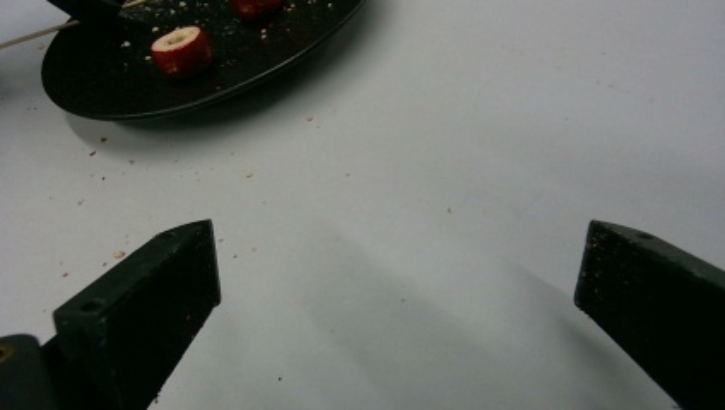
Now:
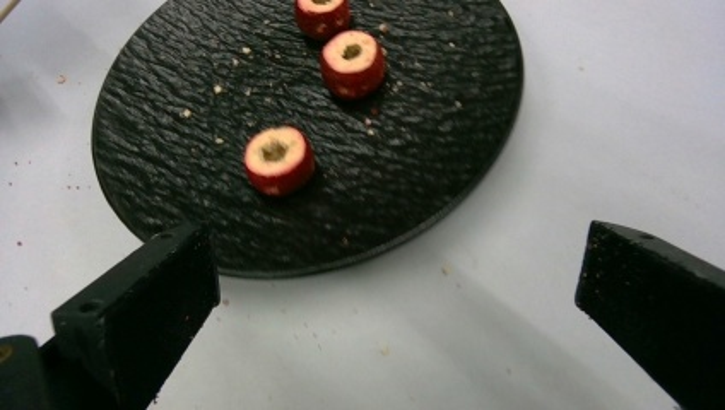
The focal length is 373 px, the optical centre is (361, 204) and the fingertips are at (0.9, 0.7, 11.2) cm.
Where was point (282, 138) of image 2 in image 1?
[184, 32]
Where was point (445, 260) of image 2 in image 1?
[313, 109]
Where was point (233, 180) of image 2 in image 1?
[143, 68]
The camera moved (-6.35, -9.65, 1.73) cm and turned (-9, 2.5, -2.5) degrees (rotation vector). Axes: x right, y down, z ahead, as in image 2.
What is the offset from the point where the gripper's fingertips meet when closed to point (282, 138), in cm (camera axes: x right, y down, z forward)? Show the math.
Same point in image 1: (184, 32)
Lens distortion: small
Corrected for the turn = (184, 32) rotated by (9, -2.5, 2.5) degrees = (155, -60)
Disparity in y = -60 - 138 = -198 px
Pixels from centre = -60 - 204 = -264 px
Depth = (focal length * move down - pixels from centre * move ahead) / disparity = (373 * (-9.65) - (-264) * 1.73) / (-198) = (-3599.45 - (-456.72)) / (-198) = -3142.73 / (-198) = 15.9 cm
Right of the camera = (x - centre x) * depth / focal length = (282 - 361) * 15.9 / 373 = -3.4 cm
Down from the camera = (y - centre y) * depth / focal length = (138 - 204) * 15.9 / 373 = -2.8 cm
From the fingertips = (right, down, depth) - fingertips = (-3.4, -2.8, 15.9) - (0.9, 0.7, 11.2) = (-4.3, -3.5, 4.7) cm
Is that point where the fingertips would close? no
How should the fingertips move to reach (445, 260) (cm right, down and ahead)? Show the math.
Same point in image 1: (313, 109)
Lens distortion: small
Corrected for the turn = (313, 109) rotated by (9, -2.5, 2.5) degrees = (299, 40)
Disparity in y = 40 - 260 = -220 px
Pixels from centre = 40 - 204 = -164 px
Depth = (focal length * move down - pixels from centre * move ahead) / disparity = (373 * (-9.65) - (-164) * 1.73) / (-220) = (-3599.45 - (-283.72)) / (-220) = -3315.73 / (-220) = 15.1 cm
Right of the camera = (x - centre x) * depth / focal length = (445 - 361) * 15.1 / 373 = 3.4 cm
Down from the camera = (y - centre y) * depth / focal length = (260 - 204) * 15.1 / 373 = 2.3 cm
From the fingertips = (right, down, depth) - fingertips = (3.4, 2.3, 15.1) - (0.9, 0.7, 11.2) = (2.5, 1.6, 3.9) cm
Is that point where the fingertips would close? no
